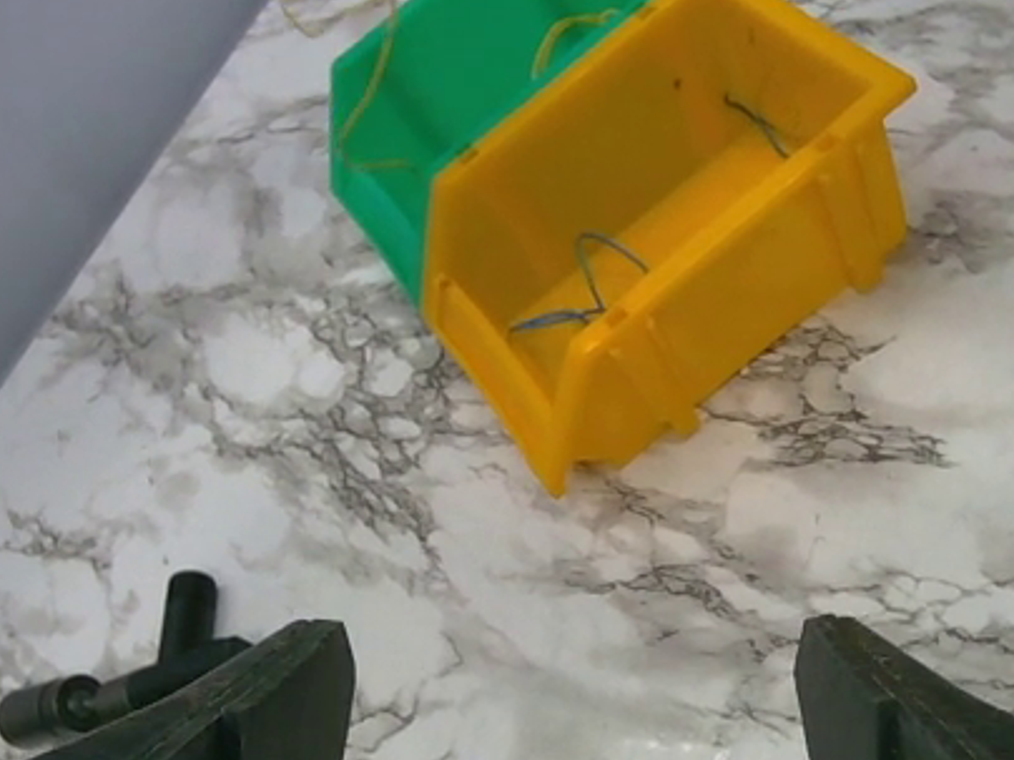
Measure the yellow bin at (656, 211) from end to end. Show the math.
Physical size ≈ 18.6 cm
Endpoints: (471, 377), (869, 55)
Size in the image = √((869 - 471)² + (377 - 55)²) = 512 px
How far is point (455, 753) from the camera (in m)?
0.363
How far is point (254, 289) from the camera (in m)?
0.537
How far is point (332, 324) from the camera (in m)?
0.497
